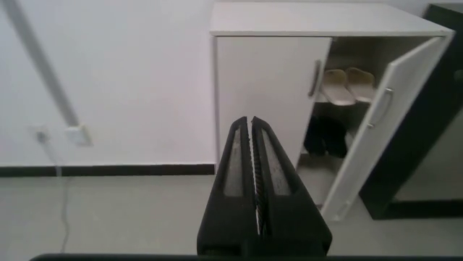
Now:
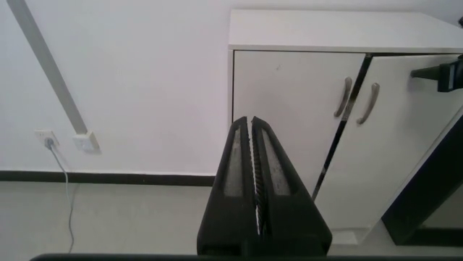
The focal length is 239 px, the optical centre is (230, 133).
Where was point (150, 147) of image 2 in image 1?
[141, 138]
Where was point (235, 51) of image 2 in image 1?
[217, 37]
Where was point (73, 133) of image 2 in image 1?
[65, 126]
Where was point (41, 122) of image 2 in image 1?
[33, 116]
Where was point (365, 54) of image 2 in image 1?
[332, 37]
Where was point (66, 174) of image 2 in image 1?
[60, 168]
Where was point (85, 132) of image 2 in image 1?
[77, 125]
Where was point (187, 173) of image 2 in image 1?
[178, 163]
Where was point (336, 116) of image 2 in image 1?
[309, 95]
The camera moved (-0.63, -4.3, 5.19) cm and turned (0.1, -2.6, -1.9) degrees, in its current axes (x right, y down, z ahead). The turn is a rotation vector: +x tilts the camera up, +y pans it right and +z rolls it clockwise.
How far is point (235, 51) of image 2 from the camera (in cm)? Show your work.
Same point in image 1: (217, 37)
Lens distortion: small
With the camera's turn undone = (217, 37) rotated by (-0.1, 2.6, 1.9) degrees = (231, 37)
Disparity in y = 37 - 51 = -14 px
Pixels from centre = 37 - 133 = -96 px
Depth = (focal length × move down - pixels from centre × move ahead) / disparity = (239 × (-4.3) - (-96) × 5.19) / (-14) = (-1027.7 - (-498.24)) / (-14) = -529.46 / (-14) = 37.8 cm
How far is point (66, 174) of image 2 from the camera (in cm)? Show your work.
Same point in image 1: (60, 168)
Lens distortion: small
With the camera's turn undone = (60, 168) rotated by (-0.1, 2.6, 1.9) degrees = (75, 162)
Disparity in y = 162 - 174 = -12 px
Pixels from centre = 162 - 133 = 29 px
Depth = (focal length × move down - pixels from centre × move ahead) / disparity = (239 × (-4.3) - 29 × 5.19) / (-12) = (-1027.7 - 150.51) / (-12) = -1178.21 / (-12) = 98.2 cm
